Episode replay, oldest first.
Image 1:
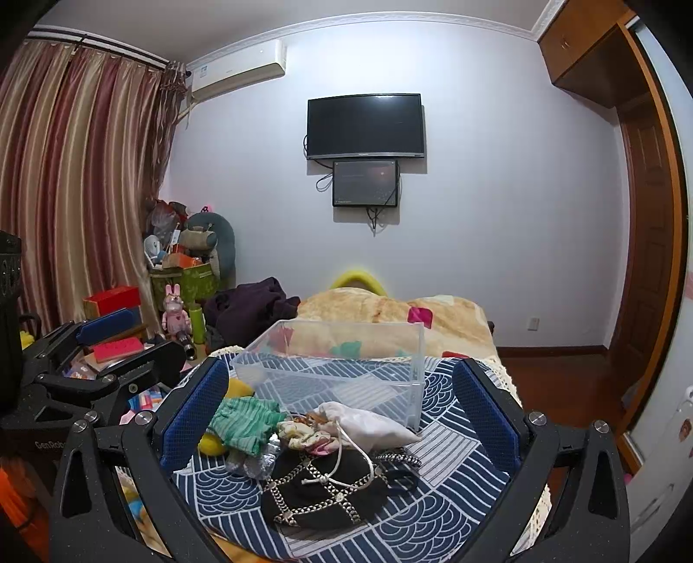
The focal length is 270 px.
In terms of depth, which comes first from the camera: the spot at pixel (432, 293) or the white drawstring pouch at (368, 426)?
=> the white drawstring pouch at (368, 426)
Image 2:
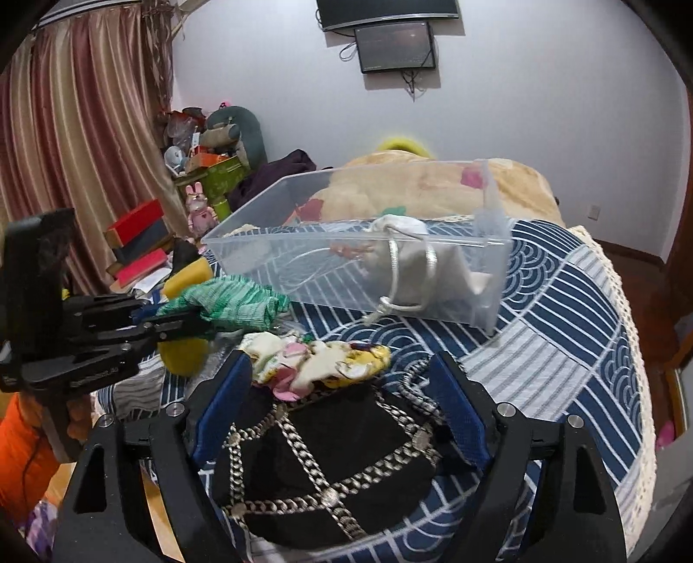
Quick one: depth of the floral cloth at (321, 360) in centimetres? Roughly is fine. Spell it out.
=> eleven centimetres
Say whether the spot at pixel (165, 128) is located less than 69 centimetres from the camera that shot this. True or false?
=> false
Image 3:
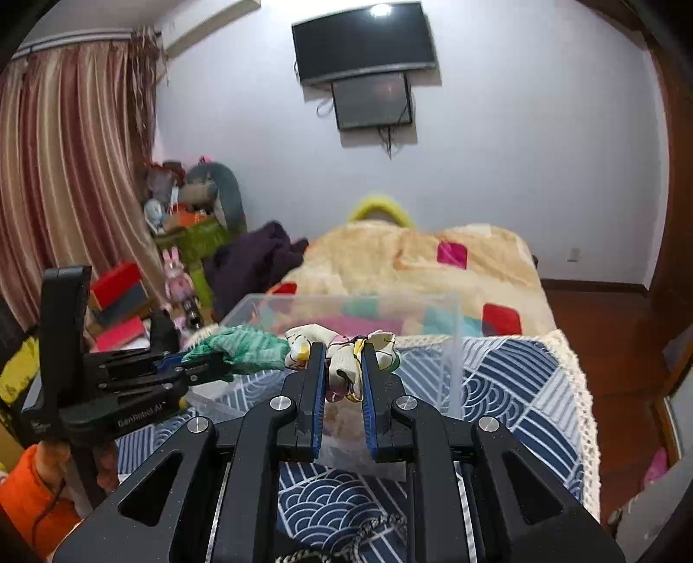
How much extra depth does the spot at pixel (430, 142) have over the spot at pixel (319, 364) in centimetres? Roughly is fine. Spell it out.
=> one hundred eleven centimetres
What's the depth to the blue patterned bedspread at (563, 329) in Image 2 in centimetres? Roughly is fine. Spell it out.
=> fourteen centimetres
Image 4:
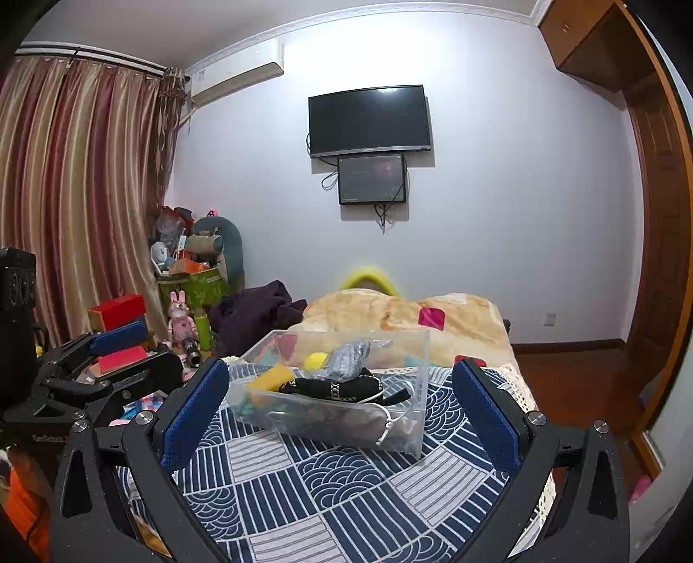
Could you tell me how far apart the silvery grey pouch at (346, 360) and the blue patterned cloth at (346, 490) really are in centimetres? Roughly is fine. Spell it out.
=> fourteen centimetres
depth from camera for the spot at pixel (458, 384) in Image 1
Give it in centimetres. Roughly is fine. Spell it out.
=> ten centimetres
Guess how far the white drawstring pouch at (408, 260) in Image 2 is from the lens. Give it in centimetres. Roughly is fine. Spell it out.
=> sixteen centimetres
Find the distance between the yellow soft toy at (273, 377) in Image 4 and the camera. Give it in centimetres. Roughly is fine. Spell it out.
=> thirty-two centimetres
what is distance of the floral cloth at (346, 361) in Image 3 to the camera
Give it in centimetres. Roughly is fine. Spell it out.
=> twelve centimetres
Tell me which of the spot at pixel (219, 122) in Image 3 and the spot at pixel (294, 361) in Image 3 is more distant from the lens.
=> the spot at pixel (219, 122) in Image 3
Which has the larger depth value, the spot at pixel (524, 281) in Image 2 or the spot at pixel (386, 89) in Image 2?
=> the spot at pixel (386, 89) in Image 2
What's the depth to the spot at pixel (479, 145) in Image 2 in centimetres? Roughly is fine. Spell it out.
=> one hundred seventeen centimetres
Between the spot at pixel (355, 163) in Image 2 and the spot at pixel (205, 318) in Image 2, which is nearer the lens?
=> the spot at pixel (205, 318) in Image 2
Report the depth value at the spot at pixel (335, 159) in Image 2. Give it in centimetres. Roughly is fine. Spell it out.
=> one hundred fifty-six centimetres
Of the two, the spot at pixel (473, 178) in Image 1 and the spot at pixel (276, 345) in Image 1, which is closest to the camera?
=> the spot at pixel (276, 345) in Image 1
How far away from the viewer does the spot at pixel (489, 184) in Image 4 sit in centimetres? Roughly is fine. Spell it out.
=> one hundred thirty-four centimetres
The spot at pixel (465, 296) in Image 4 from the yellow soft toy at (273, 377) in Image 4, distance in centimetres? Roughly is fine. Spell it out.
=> seventy-nine centimetres
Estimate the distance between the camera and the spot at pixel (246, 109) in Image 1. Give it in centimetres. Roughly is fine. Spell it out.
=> one hundred sixty-three centimetres
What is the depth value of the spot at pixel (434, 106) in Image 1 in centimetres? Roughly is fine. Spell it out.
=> one hundred thirty-five centimetres
